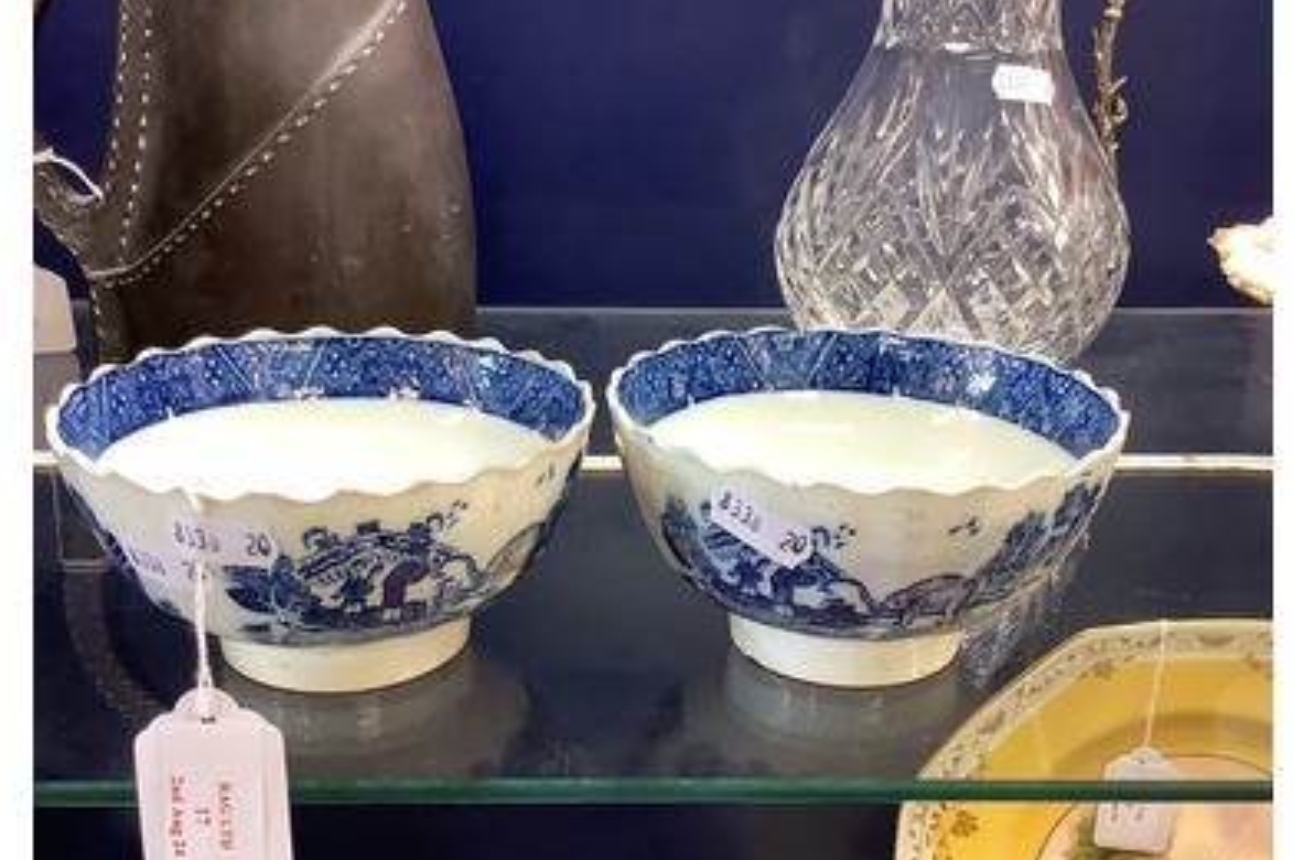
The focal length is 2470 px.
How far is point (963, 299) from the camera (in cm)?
86.3
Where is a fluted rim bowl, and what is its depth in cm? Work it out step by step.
Location: (325, 487)
Edge pixels: (67, 487), (570, 487)
Apparent size = 570 - 67 = 503 px
Real size ≈ 14.4 cm
Depth = focal length × real size / apparent size = 2470 × 14.4 / 503 = 70.7 cm
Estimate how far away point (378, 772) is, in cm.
69.2
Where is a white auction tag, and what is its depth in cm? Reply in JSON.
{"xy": [213, 802], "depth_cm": 67.3}
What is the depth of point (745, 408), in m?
0.790
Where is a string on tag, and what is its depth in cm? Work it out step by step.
Location: (200, 630)
Edge pixels: (186, 487), (206, 719)
Apparent size = √((206 - 186)² + (719 - 487)²) = 233 px
Real size ≈ 6.3 cm
Depth = focal length × real size / apparent size = 2470 × 6.3 / 233 = 66.8 cm
